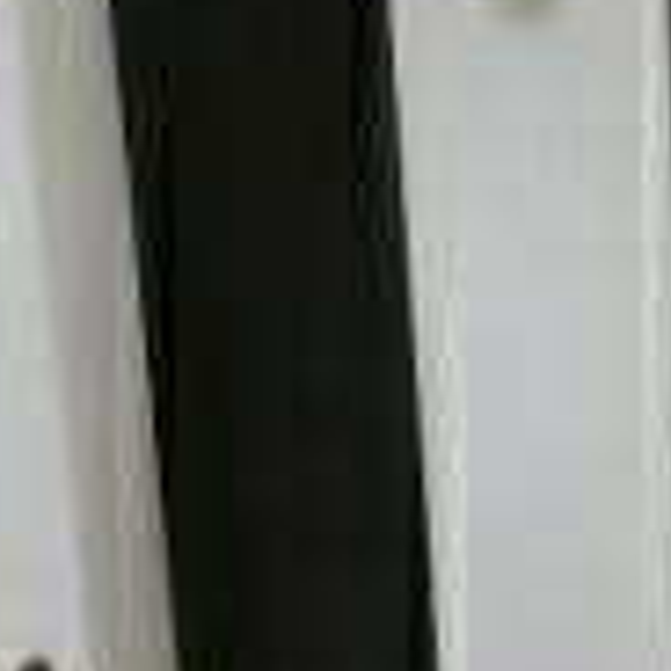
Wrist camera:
Q: Is the surface at (x=105, y=331) at less than 30 cm from the camera? Yes or no?
A: Yes
Q: Distance of the surface at (x=463, y=113) from the lens? Tell me briefly.
A: Roughly 12.5 cm from the viewpoint.
Q: Am I right that the surface at (x=251, y=222) is closer to the camera than the surface at (x=594, y=171), or not? Yes or no?
A: No
Q: How far away from the viewer does the surface at (x=543, y=3) sit? Answer in a sentence.
A: It's roughly 12.4 cm from the lens.
Q: camera to the surface at (x=616, y=412) distance pls
Tell me briefly.
A: About 12.8 cm from the camera.
Q: Measure how far the surface at (x=215, y=237) and the surface at (x=251, y=222) are from each other. Tell me briefly.
A: 0.5 cm
